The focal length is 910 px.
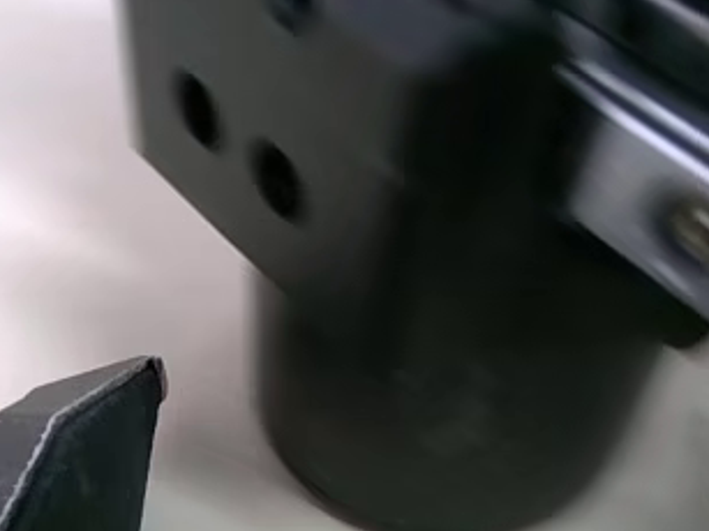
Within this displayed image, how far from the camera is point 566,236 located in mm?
68

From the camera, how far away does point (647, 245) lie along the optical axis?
6.7cm

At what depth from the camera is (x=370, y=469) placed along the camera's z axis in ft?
0.307

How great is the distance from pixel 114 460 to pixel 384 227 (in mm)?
36

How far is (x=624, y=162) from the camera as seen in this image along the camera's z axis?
6.4 centimetres

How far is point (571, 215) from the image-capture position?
66 millimetres

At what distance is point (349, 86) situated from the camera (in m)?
0.064

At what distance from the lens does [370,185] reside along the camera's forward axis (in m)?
0.067

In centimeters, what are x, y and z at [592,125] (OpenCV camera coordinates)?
(1.7, -1.0, 6.4)

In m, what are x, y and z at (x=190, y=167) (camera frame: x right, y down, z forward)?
(-0.015, -0.009, 0.086)

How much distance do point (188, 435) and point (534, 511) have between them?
4.1cm

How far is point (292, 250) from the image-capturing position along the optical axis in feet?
0.258

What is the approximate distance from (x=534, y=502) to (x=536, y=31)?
56 mm

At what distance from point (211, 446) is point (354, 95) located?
0.055m

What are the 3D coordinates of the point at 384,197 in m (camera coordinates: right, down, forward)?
(0.002, -0.005, 0.066)

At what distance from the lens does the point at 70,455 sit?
2.85 inches
